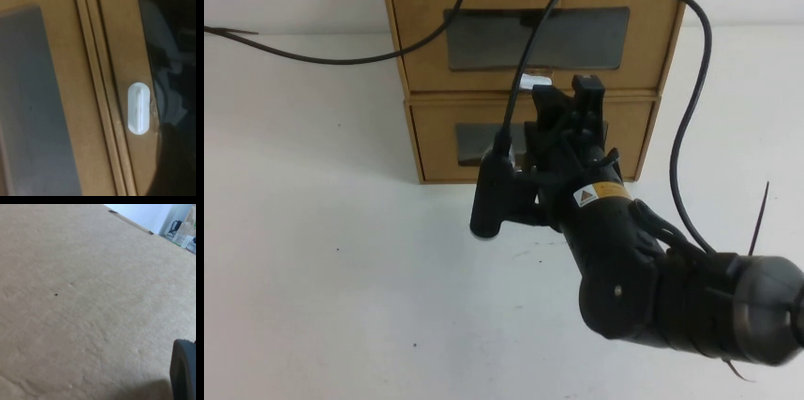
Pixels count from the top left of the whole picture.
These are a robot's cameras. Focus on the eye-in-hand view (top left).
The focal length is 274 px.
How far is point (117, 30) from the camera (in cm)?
20.5
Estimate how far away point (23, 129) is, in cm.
22.9
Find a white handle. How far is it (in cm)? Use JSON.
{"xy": [138, 108], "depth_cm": 20.3}
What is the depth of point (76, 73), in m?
0.213
